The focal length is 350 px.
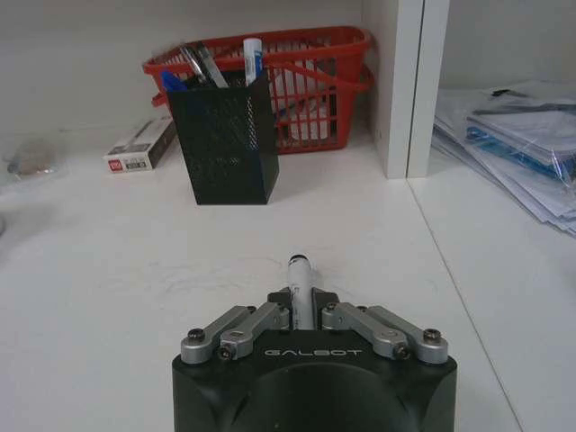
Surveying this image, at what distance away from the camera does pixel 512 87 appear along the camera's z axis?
47.7 centimetres

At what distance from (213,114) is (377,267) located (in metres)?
0.177

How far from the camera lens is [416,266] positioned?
24.6cm

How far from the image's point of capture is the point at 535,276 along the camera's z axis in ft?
0.743

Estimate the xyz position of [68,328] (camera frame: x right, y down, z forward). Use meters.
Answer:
(-0.142, 0.072, 0.231)

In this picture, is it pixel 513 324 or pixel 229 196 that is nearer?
pixel 513 324

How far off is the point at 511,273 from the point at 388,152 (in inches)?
6.03

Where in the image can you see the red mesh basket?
(306,81)

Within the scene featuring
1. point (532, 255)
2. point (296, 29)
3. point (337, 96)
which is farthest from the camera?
point (296, 29)

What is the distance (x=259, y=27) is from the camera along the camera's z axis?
0.491m

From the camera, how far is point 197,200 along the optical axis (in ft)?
1.115

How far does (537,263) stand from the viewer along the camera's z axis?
0.236m

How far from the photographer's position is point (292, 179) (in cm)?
36.9

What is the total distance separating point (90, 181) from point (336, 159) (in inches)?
11.43

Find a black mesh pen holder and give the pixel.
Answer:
(226, 139)

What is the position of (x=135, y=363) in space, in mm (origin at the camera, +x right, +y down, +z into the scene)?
(-86, 84, 204)

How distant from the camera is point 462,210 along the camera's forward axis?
0.965 ft

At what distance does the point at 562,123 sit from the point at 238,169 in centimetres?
28.6

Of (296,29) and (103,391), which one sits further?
(296,29)
